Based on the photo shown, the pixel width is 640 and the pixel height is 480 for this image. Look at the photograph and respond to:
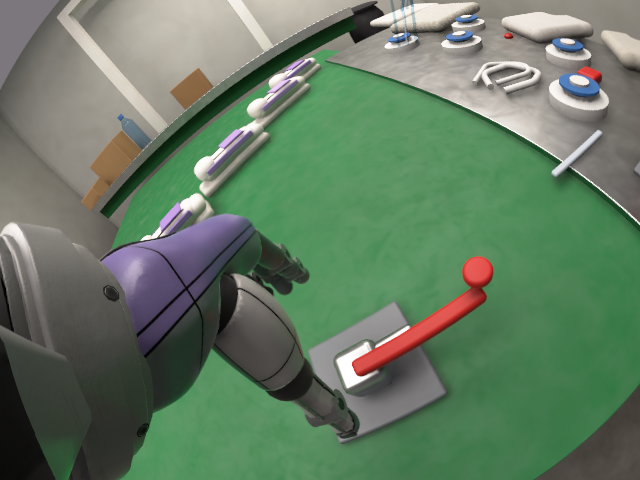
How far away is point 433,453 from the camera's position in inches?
7.98

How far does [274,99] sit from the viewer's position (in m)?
0.86

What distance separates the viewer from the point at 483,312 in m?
0.26

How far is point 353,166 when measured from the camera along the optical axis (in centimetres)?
52.6

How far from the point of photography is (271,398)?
0.33m

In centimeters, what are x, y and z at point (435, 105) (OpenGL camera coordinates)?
(25.1, 29.3, -52.2)

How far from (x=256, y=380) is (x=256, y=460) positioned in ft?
0.99

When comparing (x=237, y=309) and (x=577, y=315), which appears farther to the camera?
(x=577, y=315)

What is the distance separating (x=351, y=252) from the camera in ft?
1.33

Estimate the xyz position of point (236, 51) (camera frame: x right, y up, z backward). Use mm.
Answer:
(-696, 1571, -1878)

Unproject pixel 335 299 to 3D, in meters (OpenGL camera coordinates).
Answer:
(0.021, -0.081, -0.372)

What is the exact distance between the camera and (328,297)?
1.246 feet

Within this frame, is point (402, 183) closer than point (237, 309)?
No

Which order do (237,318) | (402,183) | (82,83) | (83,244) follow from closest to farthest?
(237,318), (402,183), (82,83), (83,244)

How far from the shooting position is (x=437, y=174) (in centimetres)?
41.1

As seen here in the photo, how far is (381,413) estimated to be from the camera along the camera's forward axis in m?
0.25

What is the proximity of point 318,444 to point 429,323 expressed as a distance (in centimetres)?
19.3

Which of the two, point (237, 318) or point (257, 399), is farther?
point (257, 399)

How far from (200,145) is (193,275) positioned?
4.573ft

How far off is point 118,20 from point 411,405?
2813 millimetres

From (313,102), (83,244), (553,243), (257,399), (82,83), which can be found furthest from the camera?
(83,244)

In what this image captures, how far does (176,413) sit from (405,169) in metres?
0.59

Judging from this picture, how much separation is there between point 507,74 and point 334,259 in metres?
0.57
